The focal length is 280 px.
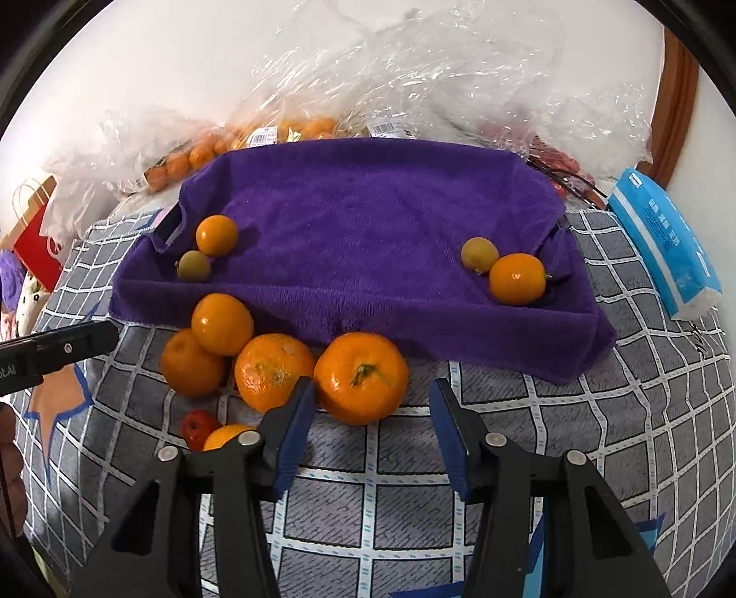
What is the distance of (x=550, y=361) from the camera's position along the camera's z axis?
0.131 metres

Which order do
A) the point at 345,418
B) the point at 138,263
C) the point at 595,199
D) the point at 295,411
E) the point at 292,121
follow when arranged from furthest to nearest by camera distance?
the point at 292,121
the point at 595,199
the point at 138,263
the point at 345,418
the point at 295,411

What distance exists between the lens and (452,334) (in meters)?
0.135

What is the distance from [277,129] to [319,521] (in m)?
0.381

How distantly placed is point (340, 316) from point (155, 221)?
0.296 m

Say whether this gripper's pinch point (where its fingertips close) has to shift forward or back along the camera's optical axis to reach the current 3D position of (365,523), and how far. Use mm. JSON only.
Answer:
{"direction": "back", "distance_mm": 25}

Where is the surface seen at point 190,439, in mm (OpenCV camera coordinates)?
(-94, 64, 112)

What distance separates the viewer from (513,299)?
0.496 feet

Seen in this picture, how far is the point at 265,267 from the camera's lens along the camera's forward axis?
192mm

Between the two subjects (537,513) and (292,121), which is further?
(292,121)

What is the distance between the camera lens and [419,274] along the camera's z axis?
0.183 metres

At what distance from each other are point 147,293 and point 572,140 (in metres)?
0.481

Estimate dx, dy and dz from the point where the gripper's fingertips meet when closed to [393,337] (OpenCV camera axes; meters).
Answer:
(0.009, -0.024, 0.012)

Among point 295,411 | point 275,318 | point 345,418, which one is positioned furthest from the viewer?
point 275,318

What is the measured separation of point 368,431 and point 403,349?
0.151 feet

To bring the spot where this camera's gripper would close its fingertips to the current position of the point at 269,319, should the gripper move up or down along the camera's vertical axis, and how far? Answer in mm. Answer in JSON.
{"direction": "up", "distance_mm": 34}

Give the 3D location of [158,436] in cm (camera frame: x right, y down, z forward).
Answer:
(-13.1, 7.5, 12.4)

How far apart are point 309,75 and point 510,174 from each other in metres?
0.268

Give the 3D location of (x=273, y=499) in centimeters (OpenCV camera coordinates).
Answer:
(-2.7, 5.1, 6.2)

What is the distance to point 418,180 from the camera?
24.9cm

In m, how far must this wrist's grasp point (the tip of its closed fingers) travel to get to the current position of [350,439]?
0.028

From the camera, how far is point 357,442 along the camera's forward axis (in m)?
0.127

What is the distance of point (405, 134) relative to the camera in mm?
263

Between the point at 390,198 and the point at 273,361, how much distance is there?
0.175 metres

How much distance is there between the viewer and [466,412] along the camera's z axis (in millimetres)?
90

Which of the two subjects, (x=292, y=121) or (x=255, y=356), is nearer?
(x=255, y=356)

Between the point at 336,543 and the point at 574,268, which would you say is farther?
the point at 574,268
